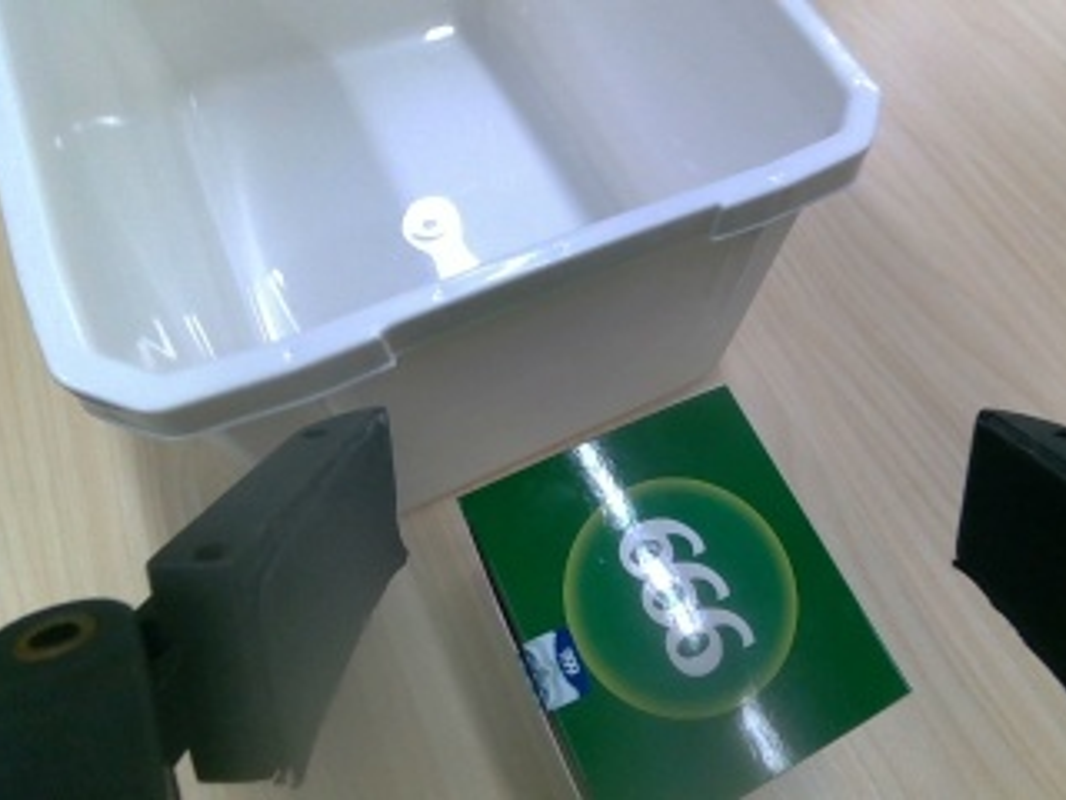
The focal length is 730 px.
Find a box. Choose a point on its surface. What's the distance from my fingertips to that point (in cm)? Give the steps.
Where the fingertips would meet: pixel (672, 441), depth ≈ 11.2 cm
Box: pixel (707, 658), depth ≈ 16.1 cm
Forward = object depth - fingertip depth = 16.1 - 11.2 = 4.9 cm
Right of the fingertips ≈ 1.2 cm
Down from the fingertips ≈ 5.1 cm
Distance = sqrt(forward^2 + right^2 + down^2) = sqrt(4.9^2 + 1.2^2 + 5.1^2) = 7.2 cm
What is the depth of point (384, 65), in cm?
33.0
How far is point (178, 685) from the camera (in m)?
0.06
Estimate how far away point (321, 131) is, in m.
0.31
